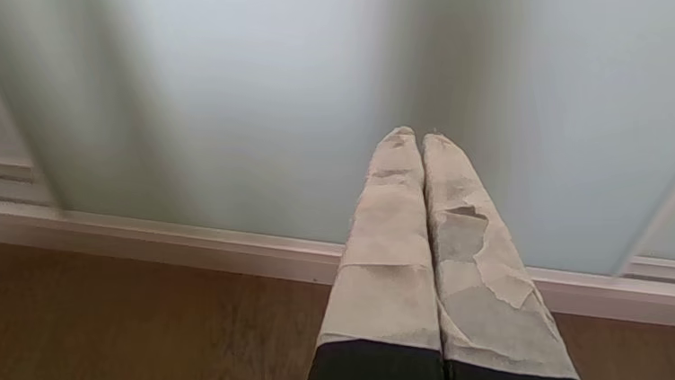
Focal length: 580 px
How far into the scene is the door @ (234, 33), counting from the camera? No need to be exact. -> 0.59 m.
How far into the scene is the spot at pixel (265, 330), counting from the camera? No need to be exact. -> 0.83 m.
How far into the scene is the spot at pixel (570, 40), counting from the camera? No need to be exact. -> 0.54 m.
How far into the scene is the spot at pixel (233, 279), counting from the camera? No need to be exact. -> 0.89 m.
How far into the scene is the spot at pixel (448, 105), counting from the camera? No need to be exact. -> 0.62 m.
